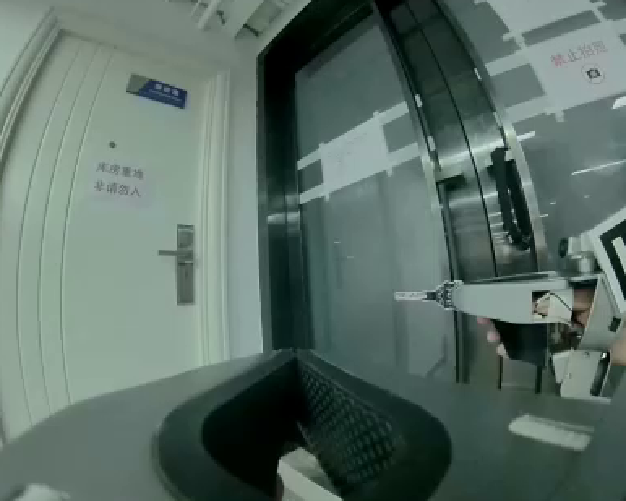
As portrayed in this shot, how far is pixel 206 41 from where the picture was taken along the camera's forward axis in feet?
3.532

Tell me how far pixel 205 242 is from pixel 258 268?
29.2cm

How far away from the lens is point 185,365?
0.890m

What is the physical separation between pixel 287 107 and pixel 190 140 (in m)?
0.600

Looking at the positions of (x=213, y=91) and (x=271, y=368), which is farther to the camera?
(x=213, y=91)

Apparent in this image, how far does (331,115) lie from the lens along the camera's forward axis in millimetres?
1051

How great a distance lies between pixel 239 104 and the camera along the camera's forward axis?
119.8 cm

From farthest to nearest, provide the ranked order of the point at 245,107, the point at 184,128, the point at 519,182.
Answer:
the point at 245,107, the point at 184,128, the point at 519,182

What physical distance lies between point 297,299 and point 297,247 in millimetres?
248

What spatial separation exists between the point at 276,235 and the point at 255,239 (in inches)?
4.15

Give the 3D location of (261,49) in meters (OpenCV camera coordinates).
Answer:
(-0.335, -1.371, 1.337)

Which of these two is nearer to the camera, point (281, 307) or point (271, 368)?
point (271, 368)

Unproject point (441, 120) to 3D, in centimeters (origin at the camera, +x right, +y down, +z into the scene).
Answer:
(41.7, -40.6, 67.4)

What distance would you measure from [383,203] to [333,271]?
350 millimetres

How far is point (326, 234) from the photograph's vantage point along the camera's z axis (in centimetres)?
105.9

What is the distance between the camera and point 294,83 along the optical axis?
1265 mm

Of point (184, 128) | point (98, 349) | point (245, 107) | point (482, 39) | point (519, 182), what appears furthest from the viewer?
point (245, 107)

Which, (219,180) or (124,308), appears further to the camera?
(219,180)

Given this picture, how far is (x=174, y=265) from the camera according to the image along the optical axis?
916 mm

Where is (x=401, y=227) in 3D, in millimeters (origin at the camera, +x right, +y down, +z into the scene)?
(300, -75, 807)

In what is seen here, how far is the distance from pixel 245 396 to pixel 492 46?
0.967 metres

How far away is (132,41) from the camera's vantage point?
0.765 meters

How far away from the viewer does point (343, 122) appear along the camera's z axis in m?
1.003
